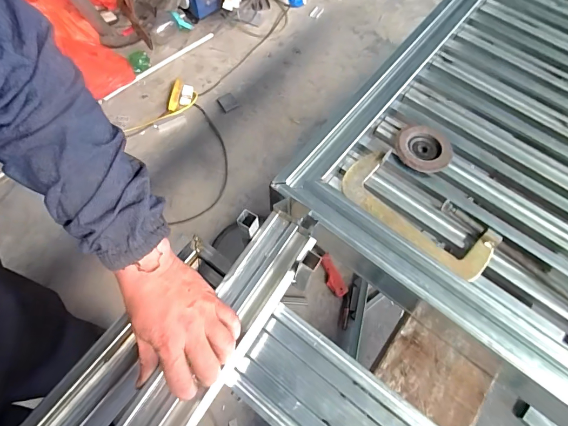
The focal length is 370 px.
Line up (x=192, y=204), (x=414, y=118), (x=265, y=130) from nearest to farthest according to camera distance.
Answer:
(x=414, y=118) < (x=192, y=204) < (x=265, y=130)

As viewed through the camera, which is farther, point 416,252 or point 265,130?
point 265,130

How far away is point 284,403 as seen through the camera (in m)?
0.461

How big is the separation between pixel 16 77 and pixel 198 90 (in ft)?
4.501

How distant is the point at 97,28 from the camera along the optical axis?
159.1cm

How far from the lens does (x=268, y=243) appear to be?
473mm

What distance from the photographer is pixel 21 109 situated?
0.306 m

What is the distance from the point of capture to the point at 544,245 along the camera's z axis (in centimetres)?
57.3

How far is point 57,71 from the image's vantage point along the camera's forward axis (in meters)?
0.319

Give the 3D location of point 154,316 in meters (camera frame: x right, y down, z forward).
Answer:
(-0.133, 0.107, 0.379)

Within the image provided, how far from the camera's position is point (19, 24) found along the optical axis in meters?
0.295

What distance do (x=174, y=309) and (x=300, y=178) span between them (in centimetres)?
28.6

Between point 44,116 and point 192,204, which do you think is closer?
point 44,116

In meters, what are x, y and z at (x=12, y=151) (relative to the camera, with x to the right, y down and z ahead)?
(-0.243, -0.055, 0.324)

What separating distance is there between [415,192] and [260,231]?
0.944 ft

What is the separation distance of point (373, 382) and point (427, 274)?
16.6 cm

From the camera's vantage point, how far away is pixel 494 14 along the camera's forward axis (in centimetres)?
77.4

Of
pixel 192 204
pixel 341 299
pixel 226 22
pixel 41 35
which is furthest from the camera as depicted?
pixel 226 22

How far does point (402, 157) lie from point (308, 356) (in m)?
0.350

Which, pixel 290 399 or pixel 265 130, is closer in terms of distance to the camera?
pixel 290 399

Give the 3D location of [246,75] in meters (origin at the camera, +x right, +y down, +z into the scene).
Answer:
(-0.169, -0.613, 1.617)

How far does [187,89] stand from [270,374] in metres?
1.356

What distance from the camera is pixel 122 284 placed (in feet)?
1.264
